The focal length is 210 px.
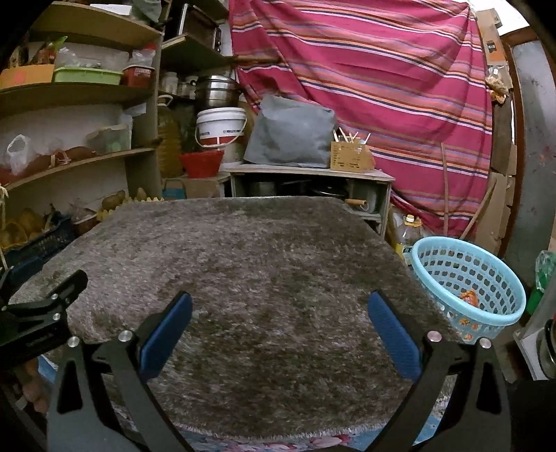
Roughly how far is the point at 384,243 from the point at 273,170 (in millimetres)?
672

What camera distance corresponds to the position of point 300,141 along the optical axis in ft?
3.13

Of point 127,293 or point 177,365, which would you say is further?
point 127,293

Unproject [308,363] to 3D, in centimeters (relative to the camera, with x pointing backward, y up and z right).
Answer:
(-15.5, -11.5, 2.5)

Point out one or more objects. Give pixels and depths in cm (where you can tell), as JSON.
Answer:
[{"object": "light blue perforated basket", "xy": [468, 282]}, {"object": "striped curtain", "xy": [382, 87], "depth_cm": 99.3}]

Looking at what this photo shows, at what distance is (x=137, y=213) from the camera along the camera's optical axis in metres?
0.53

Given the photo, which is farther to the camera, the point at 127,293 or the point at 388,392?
the point at 127,293

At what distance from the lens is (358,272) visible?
0.28m

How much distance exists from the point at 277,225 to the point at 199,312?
268mm

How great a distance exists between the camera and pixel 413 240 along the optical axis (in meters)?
1.08

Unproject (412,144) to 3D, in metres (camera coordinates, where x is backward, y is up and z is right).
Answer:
(-1.084, 0.527, 0.839)

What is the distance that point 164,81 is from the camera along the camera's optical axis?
3.103ft

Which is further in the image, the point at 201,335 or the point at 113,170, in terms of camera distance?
the point at 113,170

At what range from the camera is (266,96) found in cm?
99.1

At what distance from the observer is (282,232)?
41.9 centimetres

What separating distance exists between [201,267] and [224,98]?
112.4 centimetres

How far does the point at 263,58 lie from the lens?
106.4cm

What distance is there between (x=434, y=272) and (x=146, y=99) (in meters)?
1.30
